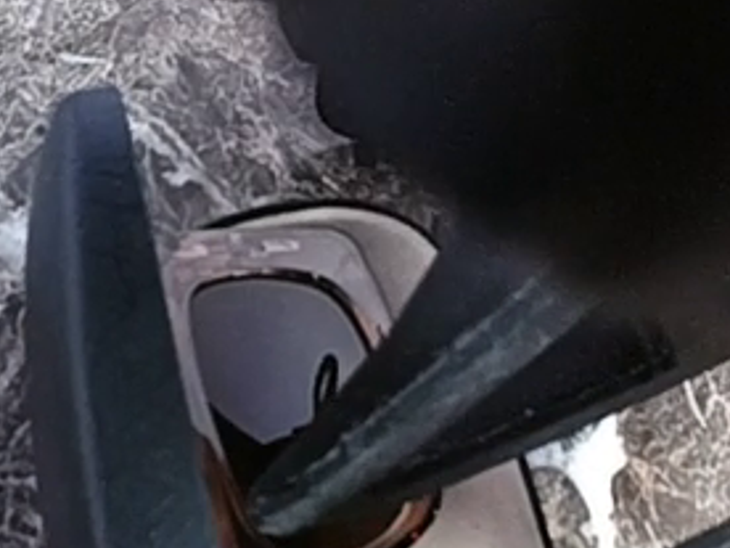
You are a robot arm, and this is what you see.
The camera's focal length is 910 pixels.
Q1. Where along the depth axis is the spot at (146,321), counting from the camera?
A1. Roughly 9.1 cm.

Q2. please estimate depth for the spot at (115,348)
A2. Roughly 8.9 cm.

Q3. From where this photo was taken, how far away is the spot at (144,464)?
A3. Roughly 8.5 cm.

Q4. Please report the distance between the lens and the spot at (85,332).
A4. Roughly 8.9 cm.

